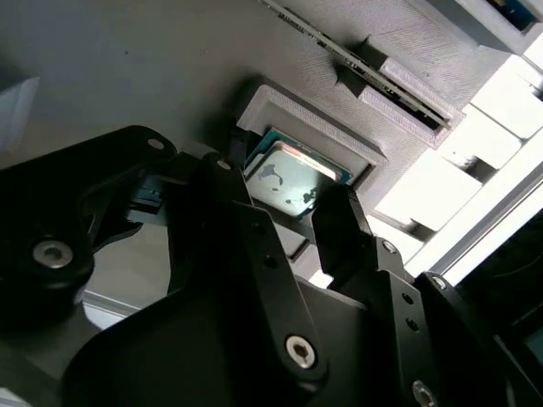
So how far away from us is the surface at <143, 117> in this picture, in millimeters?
Roughly 139 mm from the viewpoint.

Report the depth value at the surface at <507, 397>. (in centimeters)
It's 8.1 cm away.

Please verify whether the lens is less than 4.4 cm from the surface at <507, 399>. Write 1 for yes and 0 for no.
0

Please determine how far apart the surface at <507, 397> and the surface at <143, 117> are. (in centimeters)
Looks like 13.7 cm.

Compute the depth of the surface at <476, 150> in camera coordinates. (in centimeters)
Estimated at 16.7 cm.

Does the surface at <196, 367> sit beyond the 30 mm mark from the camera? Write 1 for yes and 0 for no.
1

